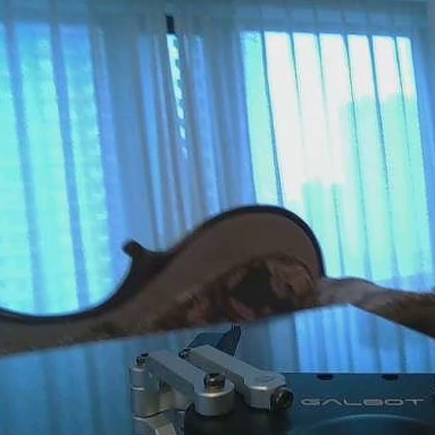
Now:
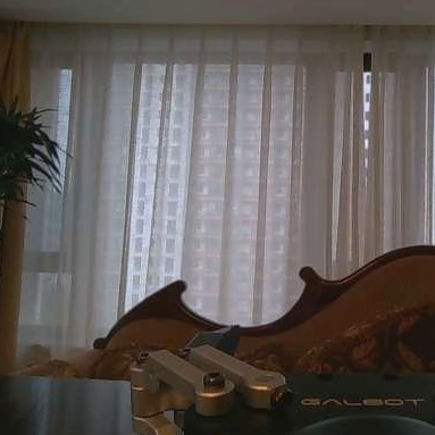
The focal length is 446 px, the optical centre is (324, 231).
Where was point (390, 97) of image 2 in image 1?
[199, 61]
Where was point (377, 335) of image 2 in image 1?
[209, 295]
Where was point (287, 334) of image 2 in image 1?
[118, 311]
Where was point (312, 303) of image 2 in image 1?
[142, 277]
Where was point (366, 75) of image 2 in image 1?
[171, 39]
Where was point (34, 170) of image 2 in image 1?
out of view
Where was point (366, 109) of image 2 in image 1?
[175, 75]
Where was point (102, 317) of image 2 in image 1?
out of view
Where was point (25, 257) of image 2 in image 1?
out of view
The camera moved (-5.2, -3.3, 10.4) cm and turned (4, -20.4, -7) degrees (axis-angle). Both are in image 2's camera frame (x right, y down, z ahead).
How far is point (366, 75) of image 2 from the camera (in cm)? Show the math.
In image 1: (171, 39)
Lens distortion: small
Corrected for the turn = (171, 39) rotated by (-4, 20.4, 7) degrees = (357, 76)
Parallax in x = 357 - 366 = -9 px, too small to triangulate
Estimated depth: about 259.7 cm
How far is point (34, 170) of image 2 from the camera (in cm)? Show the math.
In image 1: out of view, so can't triangulate
Estimated depth: about 217.8 cm
